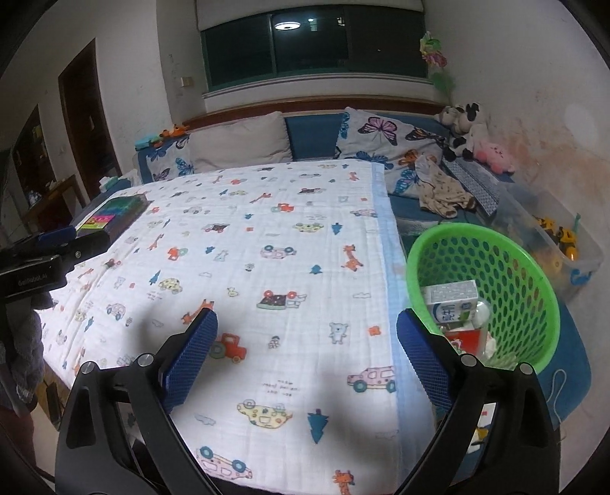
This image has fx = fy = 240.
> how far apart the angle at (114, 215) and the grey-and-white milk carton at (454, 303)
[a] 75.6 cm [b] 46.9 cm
[a]
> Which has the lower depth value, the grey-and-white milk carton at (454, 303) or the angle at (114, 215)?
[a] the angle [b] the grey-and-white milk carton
[b]
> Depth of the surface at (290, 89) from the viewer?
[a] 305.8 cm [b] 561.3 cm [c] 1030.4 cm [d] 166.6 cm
[d]
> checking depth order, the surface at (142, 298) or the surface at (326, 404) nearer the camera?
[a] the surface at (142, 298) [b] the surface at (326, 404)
[b]
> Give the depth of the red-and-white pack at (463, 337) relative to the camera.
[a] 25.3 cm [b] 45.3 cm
[a]
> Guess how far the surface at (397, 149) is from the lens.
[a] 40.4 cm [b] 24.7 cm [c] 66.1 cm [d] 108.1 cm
[d]
